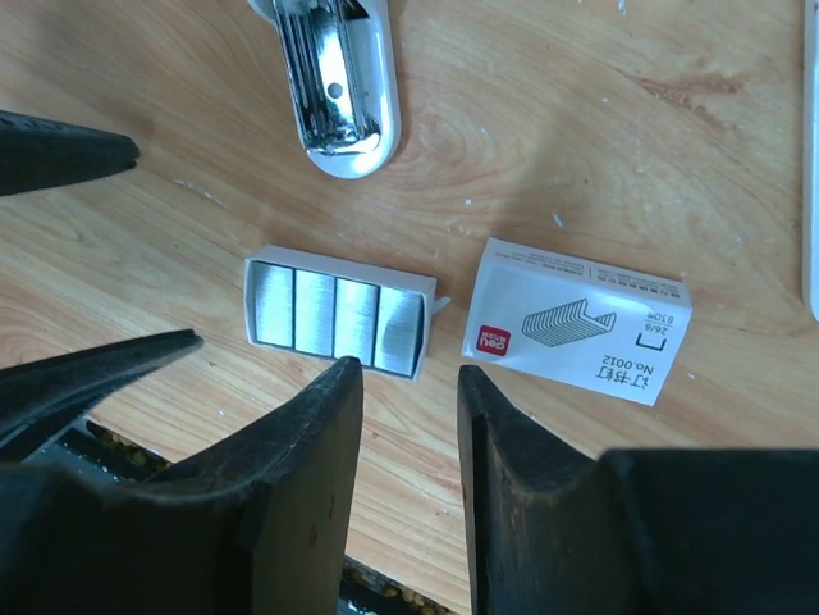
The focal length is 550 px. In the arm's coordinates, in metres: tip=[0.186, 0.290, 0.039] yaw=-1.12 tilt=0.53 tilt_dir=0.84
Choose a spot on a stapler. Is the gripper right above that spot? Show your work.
Stapler: pixel (334, 31)
Going straight down, the gripper lands at: (418, 351)
Offset right in the picture ≈ -0.017 m
Offset up in the picture ≈ 0.084 m
Picture right, in the arm's axes = (cos(yaw), sin(yaw)) = (cos(-1.12), sin(-1.12)) = (0.436, -0.900)
Picture up, in the arm's axes = (-sin(yaw), cos(yaw)) = (0.900, 0.436)
Move = offset right * picture right + offset up * picture up = -0.017 * (0.436, -0.900) + 0.084 * (0.900, 0.436) = (0.068, 0.052) m
New position = tip + move = (0.186, 0.290) + (0.068, 0.052) = (0.254, 0.342) m
Distance to move = sqrt(0.068^2 + 0.052^2) = 0.086 m
Lined up (within 0.02 m)? 0.086 >= 0.02, so no
